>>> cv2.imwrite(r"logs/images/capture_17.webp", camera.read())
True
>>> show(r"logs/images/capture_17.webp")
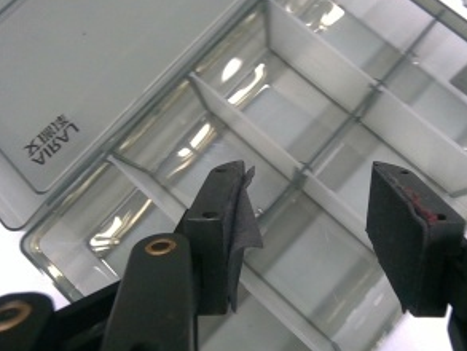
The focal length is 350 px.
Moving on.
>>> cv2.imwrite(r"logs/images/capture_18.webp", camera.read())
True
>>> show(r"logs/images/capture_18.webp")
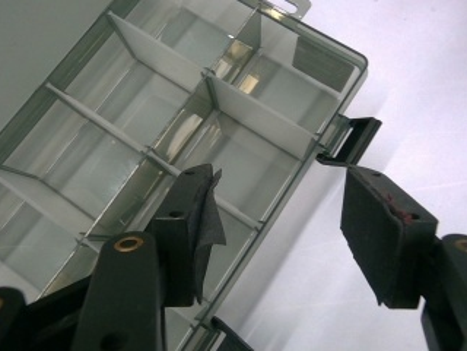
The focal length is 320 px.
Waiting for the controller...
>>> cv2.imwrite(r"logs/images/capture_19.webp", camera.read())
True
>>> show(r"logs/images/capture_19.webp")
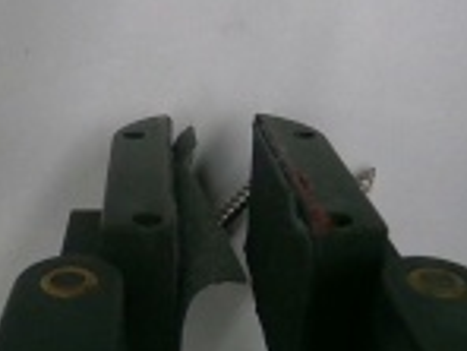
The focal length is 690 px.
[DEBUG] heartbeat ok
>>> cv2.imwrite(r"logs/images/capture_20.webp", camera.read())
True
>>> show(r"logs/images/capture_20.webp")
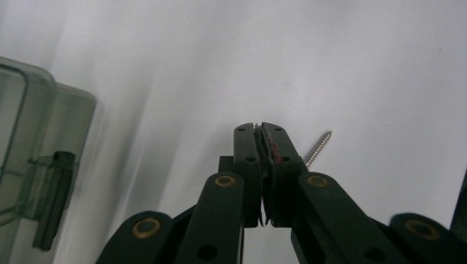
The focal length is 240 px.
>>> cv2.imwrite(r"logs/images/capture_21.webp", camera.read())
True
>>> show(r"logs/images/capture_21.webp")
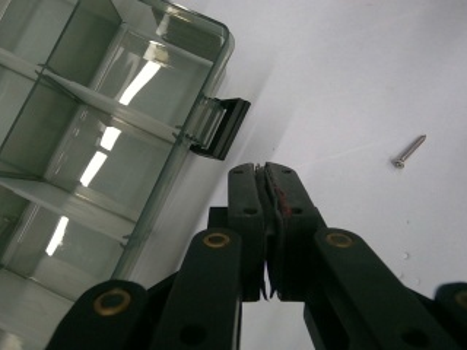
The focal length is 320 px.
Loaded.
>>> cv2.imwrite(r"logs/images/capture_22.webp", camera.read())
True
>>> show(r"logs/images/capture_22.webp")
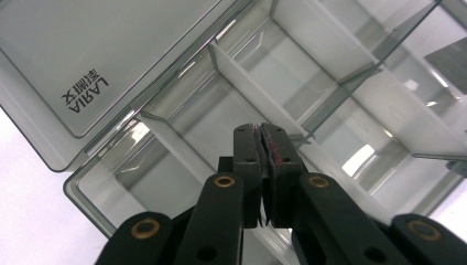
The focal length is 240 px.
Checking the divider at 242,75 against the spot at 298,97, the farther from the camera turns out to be the spot at 298,97.
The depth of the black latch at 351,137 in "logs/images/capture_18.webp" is 5.9 in.
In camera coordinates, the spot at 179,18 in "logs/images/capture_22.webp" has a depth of 5.9 in.
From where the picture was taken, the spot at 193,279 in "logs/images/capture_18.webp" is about 3.0 in away.
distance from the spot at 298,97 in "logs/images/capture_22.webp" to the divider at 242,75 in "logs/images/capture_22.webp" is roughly 2.1 in
